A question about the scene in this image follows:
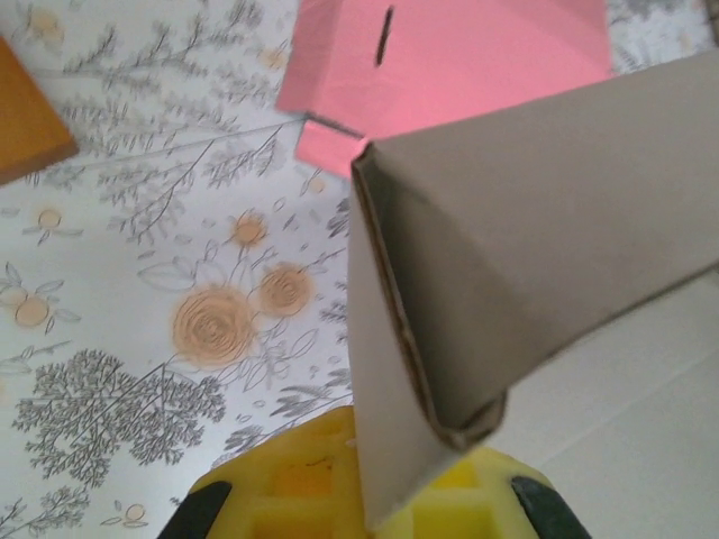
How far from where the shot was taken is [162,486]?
8.14 inches

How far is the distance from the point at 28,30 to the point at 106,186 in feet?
0.255

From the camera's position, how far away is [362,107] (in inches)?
10.00

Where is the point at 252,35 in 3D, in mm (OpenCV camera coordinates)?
(-64, -135, 249)

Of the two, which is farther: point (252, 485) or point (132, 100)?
point (132, 100)

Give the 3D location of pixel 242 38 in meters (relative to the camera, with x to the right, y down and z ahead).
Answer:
(-0.069, -0.131, 0.246)

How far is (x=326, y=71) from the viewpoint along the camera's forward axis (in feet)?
0.797

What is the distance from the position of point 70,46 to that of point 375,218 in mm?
228

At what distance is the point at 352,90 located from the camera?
25.0 centimetres

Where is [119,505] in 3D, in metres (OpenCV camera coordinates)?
(-0.112, 0.108, 0.198)

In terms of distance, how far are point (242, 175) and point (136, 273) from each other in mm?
74

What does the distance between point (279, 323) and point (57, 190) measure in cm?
12.2

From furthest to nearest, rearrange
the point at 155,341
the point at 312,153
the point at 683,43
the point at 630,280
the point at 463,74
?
the point at 683,43 → the point at 463,74 → the point at 312,153 → the point at 155,341 → the point at 630,280

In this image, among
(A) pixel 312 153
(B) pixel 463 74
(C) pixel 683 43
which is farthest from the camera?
(C) pixel 683 43

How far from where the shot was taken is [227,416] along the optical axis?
223 mm

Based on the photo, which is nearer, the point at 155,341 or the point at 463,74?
the point at 155,341

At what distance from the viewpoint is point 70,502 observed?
0.625 ft

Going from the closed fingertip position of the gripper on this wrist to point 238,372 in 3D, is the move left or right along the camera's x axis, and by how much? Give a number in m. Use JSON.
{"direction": "left", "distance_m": 0.067}

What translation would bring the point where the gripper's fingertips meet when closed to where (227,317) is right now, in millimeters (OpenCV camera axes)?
(-73, -10, 134)

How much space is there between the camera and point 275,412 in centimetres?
23.4

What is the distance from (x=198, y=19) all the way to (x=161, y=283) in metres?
0.145

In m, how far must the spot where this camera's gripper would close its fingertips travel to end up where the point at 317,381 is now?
0.157

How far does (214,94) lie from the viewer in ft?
0.775

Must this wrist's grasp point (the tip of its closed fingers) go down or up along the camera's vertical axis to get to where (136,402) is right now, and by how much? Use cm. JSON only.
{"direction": "down", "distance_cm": 2.8}

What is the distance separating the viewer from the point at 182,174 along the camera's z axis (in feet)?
0.738

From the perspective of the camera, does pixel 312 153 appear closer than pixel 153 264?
No

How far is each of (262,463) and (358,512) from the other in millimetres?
20
